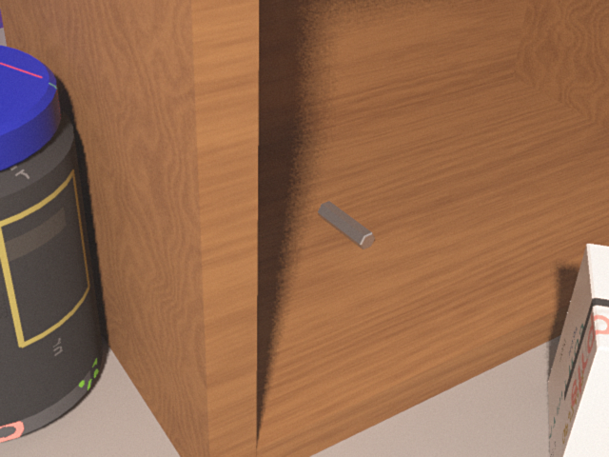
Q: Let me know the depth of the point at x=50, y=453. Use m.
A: 0.313 metres
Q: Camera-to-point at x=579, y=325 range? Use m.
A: 0.299 metres
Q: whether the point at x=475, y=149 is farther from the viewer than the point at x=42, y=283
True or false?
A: true
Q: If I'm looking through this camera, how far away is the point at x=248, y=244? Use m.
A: 0.242 metres
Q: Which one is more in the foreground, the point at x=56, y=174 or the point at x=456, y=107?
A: the point at x=56, y=174
